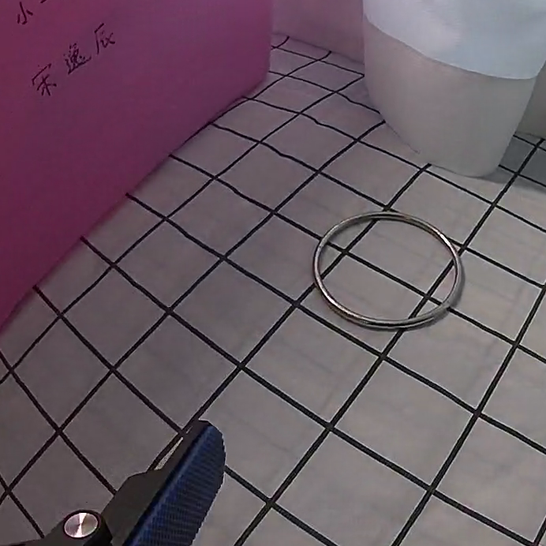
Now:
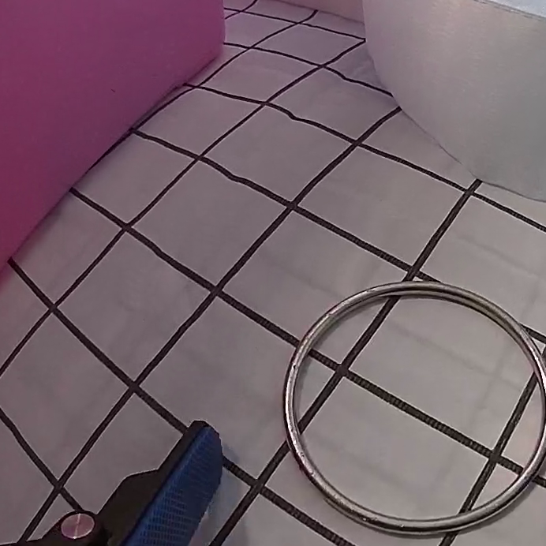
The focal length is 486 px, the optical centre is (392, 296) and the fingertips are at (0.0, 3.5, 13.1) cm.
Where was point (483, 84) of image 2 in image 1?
[431, 107]
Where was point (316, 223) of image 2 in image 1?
[332, 181]
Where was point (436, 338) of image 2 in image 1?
[397, 240]
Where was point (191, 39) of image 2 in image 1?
[250, 68]
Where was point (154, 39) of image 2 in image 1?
[230, 67]
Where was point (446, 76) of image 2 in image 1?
[411, 103]
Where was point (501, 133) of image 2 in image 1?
[442, 136]
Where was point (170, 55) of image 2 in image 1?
[235, 77]
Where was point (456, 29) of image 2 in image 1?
[416, 76]
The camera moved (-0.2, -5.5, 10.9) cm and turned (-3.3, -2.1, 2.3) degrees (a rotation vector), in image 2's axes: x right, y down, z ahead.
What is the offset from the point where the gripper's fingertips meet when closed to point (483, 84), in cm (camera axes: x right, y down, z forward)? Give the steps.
Match in image 1: (431, 107)
Lens distortion: too large to triangulate
Depth by eye ≈ 14.5 cm
Right of the camera ≈ 2.9 cm
Down from the camera ≈ -6.9 cm
Offset = (right, down, depth) - fingertips = (2.9, -6.9, 14.5) - (0.0, 3.5, 13.1) = (2.9, -10.4, 1.4) cm
Is that point where the fingertips would close? no
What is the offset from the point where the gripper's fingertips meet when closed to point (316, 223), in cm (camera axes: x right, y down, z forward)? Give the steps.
Match in image 1: (332, 181)
Lens distortion: small
Without the rotation = (332, 181) rotated by (3.3, 2.1, -2.3) degrees = (344, 154)
Parallax in y = 154 - 223 = -69 px
Pixels from centre = 154 - 296 = -142 px
Depth = (focal length * move down - pixels from centre * move ahead) / parallax = (486 * (-5.5) - (-142) * 10.9) / (-69) = (-2673 - (-1547.8)) / (-69) = -1125.2 / (-69) = 16.3 cm
Right of the camera = (x - centre x) * depth / focal length = (316 - 392) * 16.3 / 486 = -2.5 cm
Down from the camera = (y - centre y) * depth / focal length = (223 - 296) * 16.3 / 486 = -2.4 cm
Offset = (right, down, depth) - fingertips = (-2.5, -2.4, 16.3) - (0.0, 3.5, 13.1) = (-2.5, -5.9, 3.2) cm
Is that point where the fingertips would close? no
